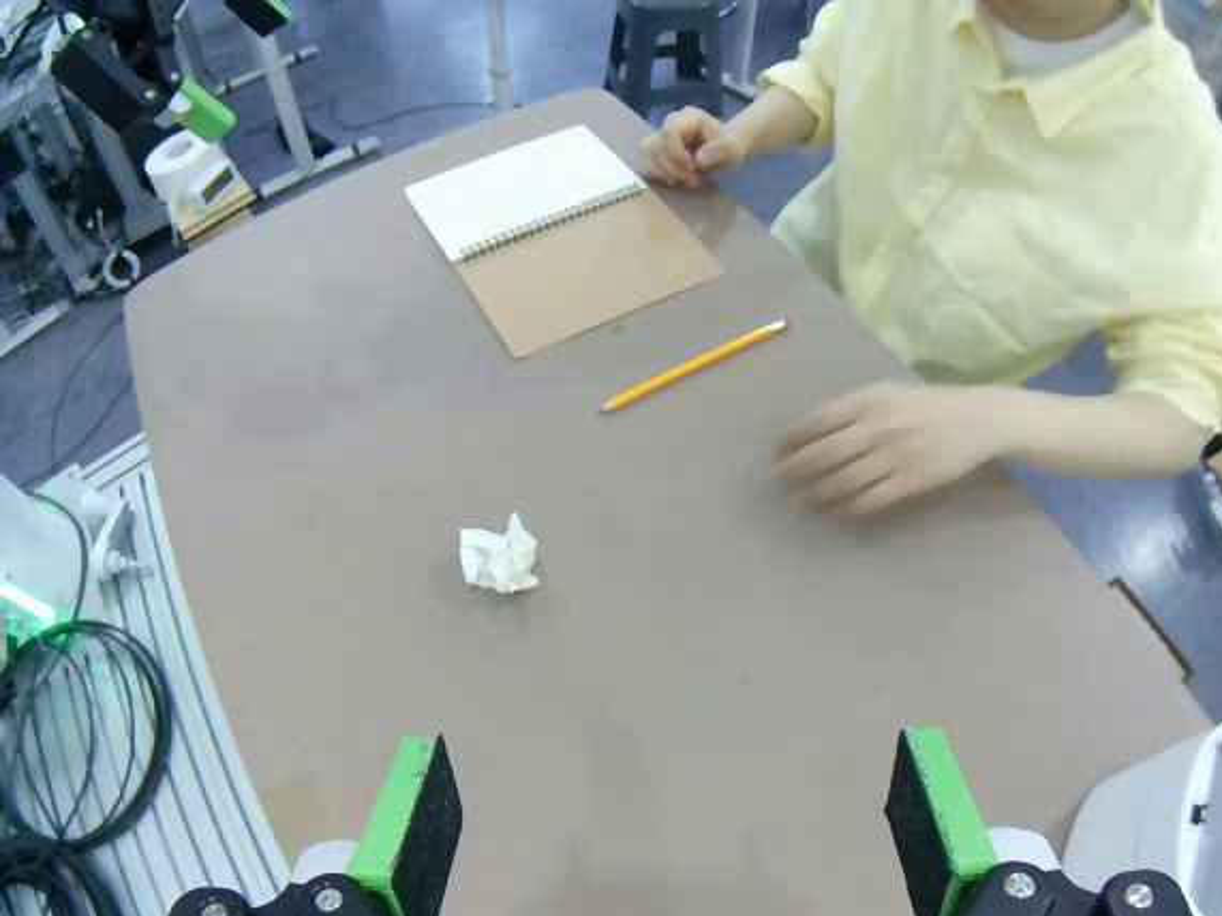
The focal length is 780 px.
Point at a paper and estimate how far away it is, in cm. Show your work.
Position in the image: (503, 553)
Opposite edges: (460, 566), (535, 548)
Span in pixels = √((535 − 460)² + (566 − 548)²) = 77 px
True span ≈ 5.3 cm
Depth = focal length × true span / span in pixels = 780 × 5.3 / 77 = 53.7 cm
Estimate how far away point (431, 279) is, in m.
0.65
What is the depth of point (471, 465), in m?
0.56
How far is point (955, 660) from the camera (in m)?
0.51
